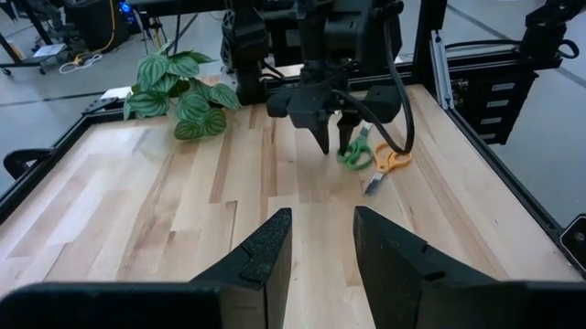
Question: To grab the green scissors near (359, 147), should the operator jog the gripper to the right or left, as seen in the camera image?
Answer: right

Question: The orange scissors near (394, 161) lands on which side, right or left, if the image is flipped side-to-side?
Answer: left

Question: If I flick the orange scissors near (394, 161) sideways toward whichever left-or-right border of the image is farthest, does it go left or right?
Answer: left

